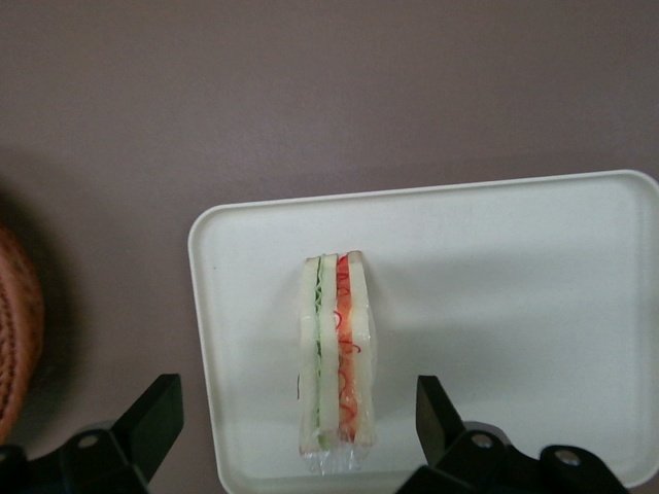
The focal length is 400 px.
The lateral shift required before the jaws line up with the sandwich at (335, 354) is 0.015 meters to the right.
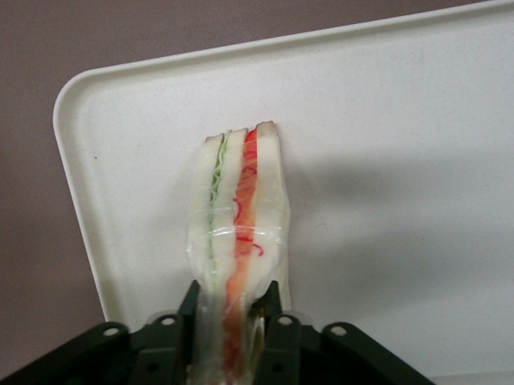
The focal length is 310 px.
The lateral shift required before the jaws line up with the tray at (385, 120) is 0.093 meters to the right.
